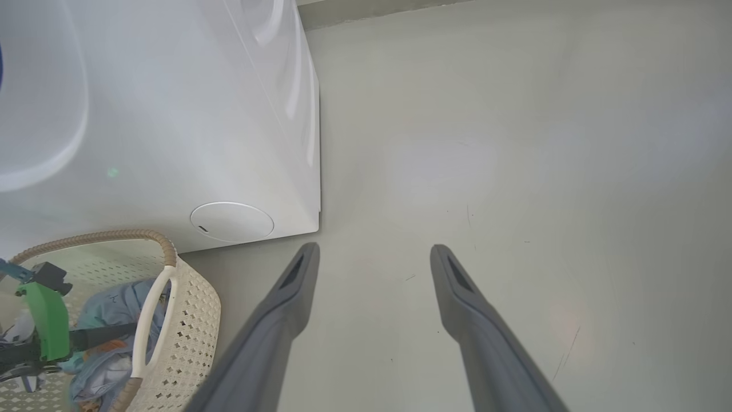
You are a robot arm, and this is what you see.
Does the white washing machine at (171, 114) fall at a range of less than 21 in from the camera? yes
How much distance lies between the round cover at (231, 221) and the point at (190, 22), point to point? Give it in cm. around 25 cm
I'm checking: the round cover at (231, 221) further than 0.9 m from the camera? no
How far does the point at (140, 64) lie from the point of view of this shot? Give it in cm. around 20 cm
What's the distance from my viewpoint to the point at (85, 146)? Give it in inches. around 10 in
